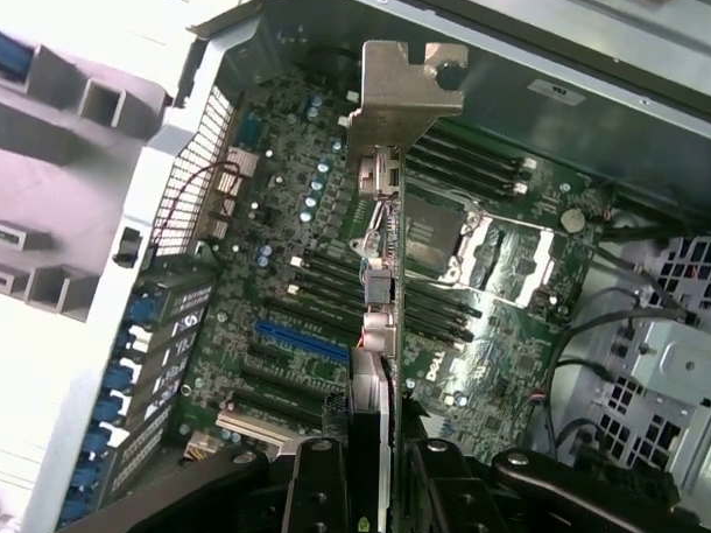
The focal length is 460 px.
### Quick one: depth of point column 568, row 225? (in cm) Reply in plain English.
Depth: 37.3 cm.

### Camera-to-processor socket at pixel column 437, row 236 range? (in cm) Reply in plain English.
Somewhere near 37.3 cm.

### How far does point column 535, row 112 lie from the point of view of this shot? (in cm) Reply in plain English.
Looks like 29.5 cm.

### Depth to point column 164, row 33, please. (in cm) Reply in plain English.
Looks like 37.9 cm.

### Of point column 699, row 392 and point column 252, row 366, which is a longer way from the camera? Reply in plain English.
Point column 252, row 366 is deeper.

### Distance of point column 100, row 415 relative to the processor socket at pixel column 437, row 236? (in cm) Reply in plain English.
Roughly 26.4 cm.

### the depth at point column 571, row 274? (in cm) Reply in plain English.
Approximately 38.0 cm.

